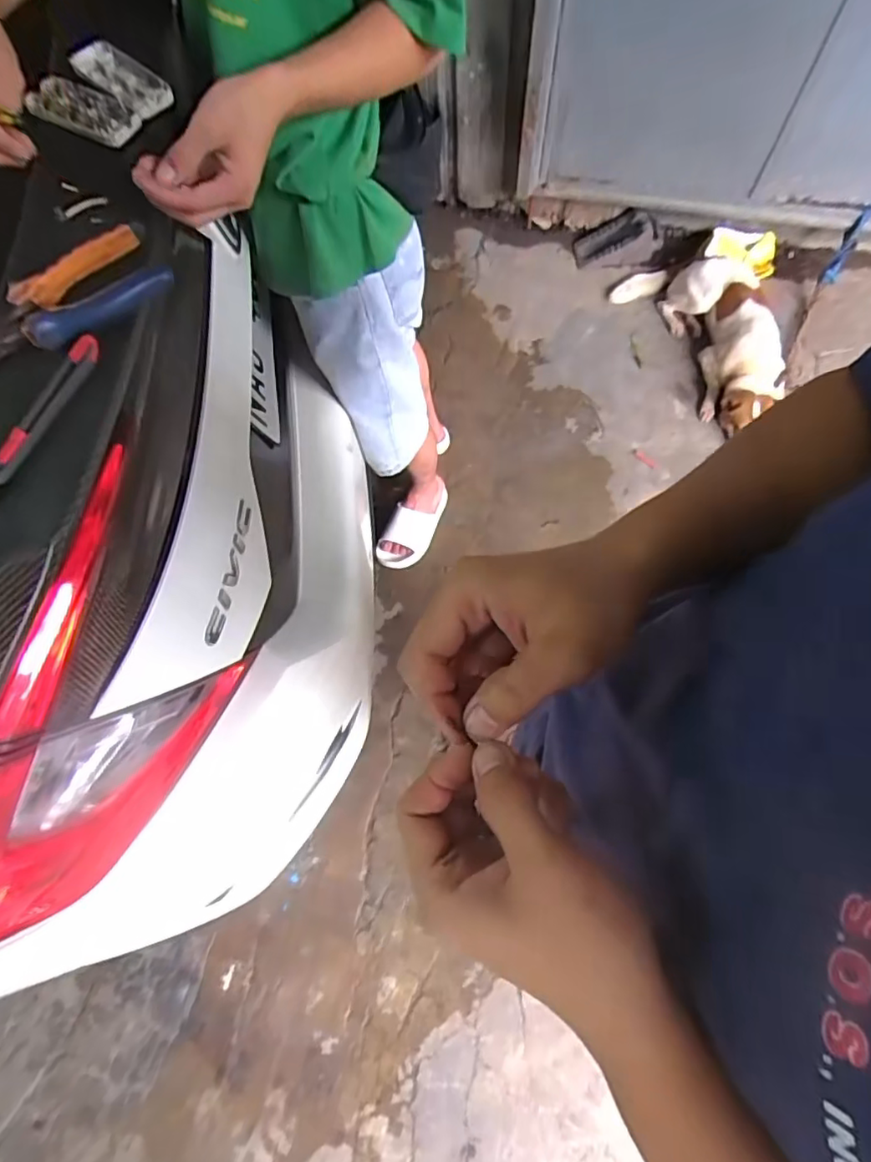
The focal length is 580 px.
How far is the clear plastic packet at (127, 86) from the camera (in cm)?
55.2
